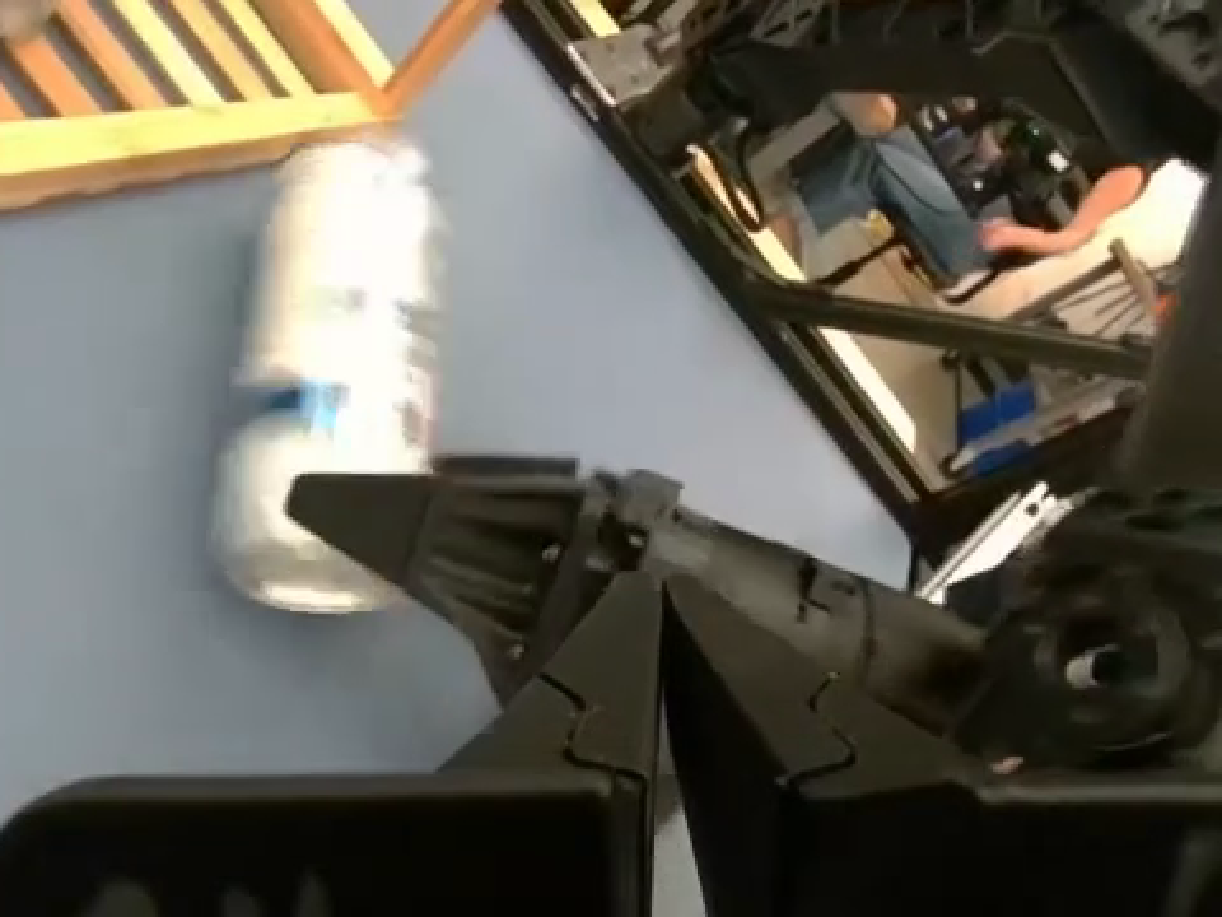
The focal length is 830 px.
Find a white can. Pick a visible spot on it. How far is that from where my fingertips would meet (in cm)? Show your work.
Where the fingertips would meet: at (658, 612), depth ≈ 11.0 cm
White can: at (334, 373), depth ≈ 24.7 cm
Ahead = object depth - fingertip depth = 24.7 - 11.0 = 13.7 cm
Right of the fingertips ≈ -8.4 cm
Down from the fingertips ≈ -4.7 cm
Straight-line distance = sqrt(ahead^2 + right^2 + down^2) = sqrt(13.7^2 + (-8.4)^2 + (-4.7)^2) = 16.7 cm
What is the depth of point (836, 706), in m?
0.07
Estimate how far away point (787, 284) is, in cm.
61.2
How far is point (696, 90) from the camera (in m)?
0.53
